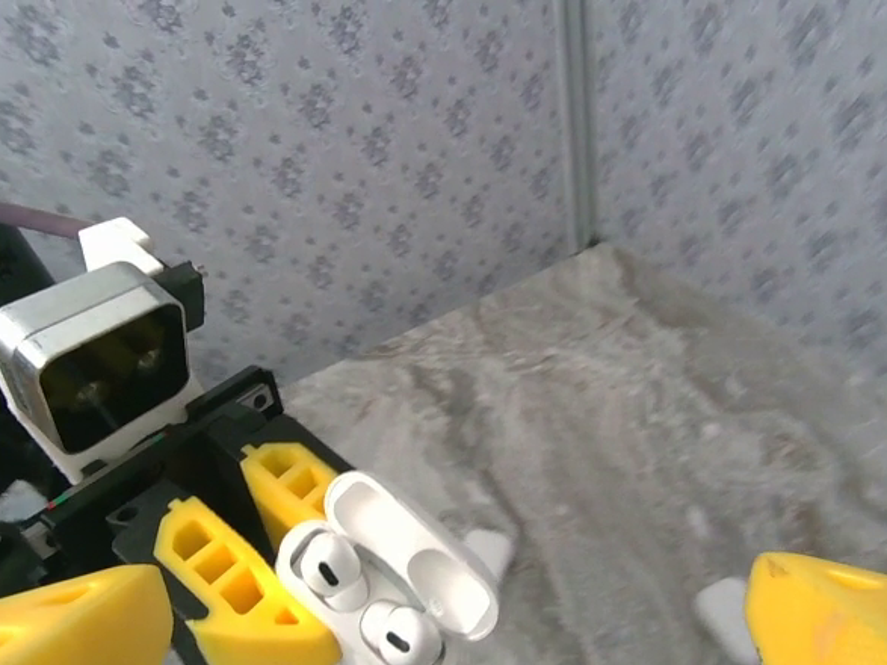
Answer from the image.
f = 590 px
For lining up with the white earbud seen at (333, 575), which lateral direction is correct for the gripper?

left

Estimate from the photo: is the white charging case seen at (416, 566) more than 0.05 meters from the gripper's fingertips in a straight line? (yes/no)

Yes

